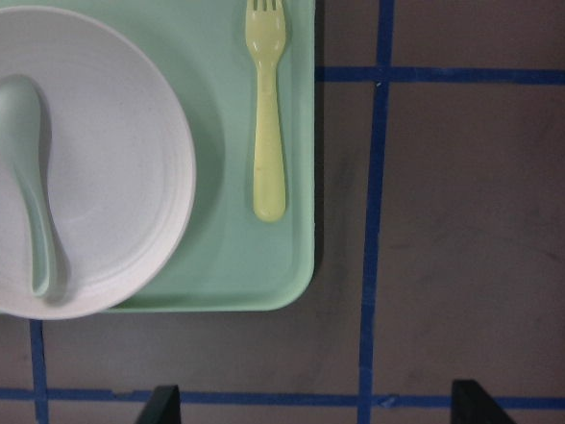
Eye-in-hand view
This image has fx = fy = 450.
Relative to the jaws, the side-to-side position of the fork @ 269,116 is 2.0 cm to the left.
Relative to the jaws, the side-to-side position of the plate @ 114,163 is 12.6 cm to the left.
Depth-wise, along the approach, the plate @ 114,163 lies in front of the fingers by 15.3 cm.
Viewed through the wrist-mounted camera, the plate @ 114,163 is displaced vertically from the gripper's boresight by 8.9 cm up.
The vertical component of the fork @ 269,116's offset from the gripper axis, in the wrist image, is 11.9 cm up.
